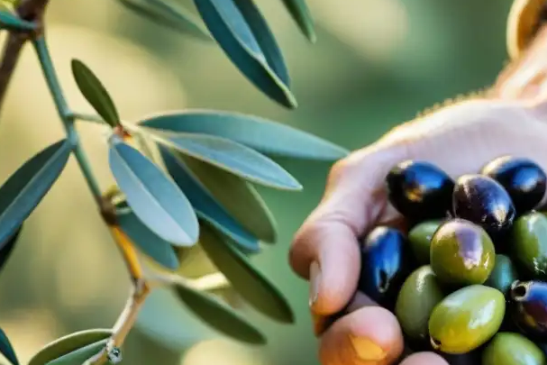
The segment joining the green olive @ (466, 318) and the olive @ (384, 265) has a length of 35 mm.
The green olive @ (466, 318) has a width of 17 mm.
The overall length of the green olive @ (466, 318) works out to 25 mm.
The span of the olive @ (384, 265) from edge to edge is 15 mm.
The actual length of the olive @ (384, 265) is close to 23 mm.
